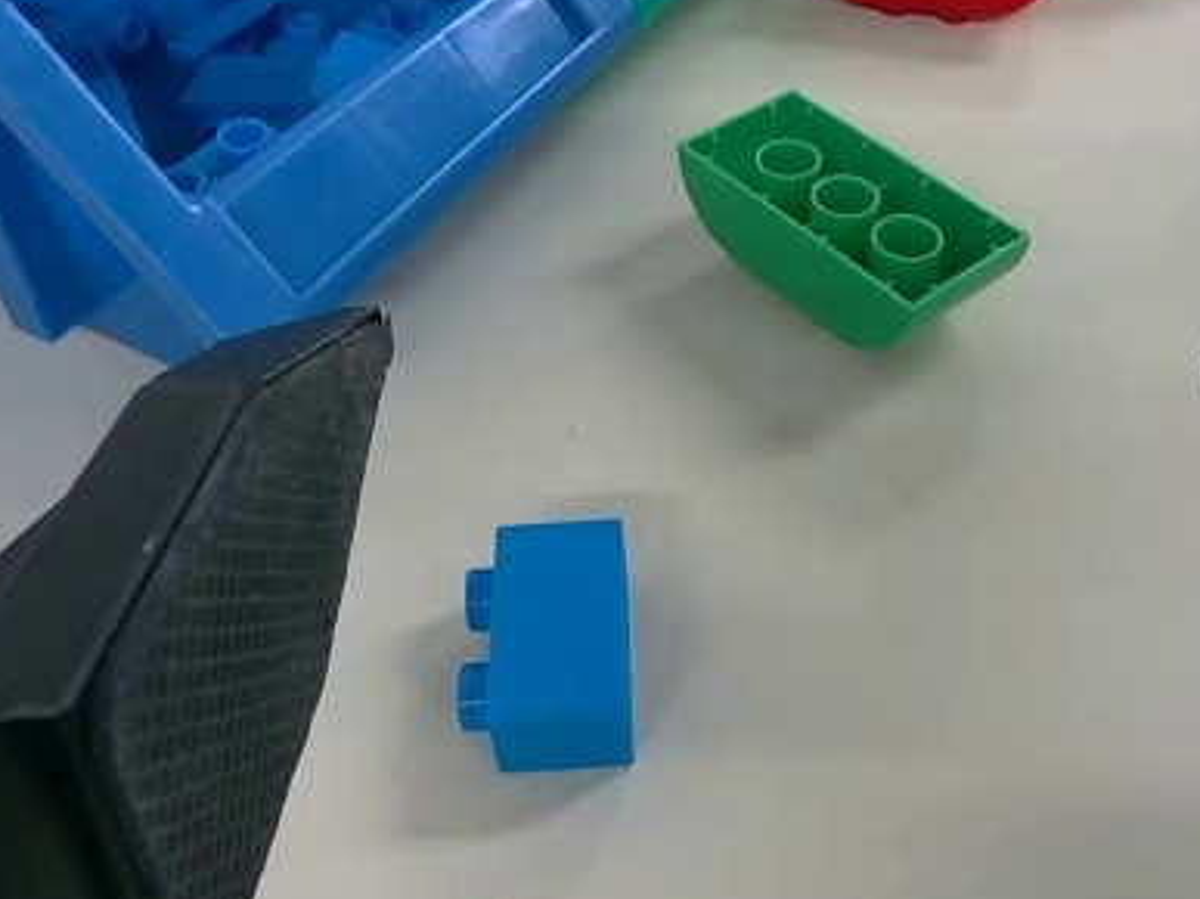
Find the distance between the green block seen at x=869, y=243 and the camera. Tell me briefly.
It's 0.221 metres away.

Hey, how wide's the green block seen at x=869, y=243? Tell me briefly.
Around 0.033 metres, I'd say.

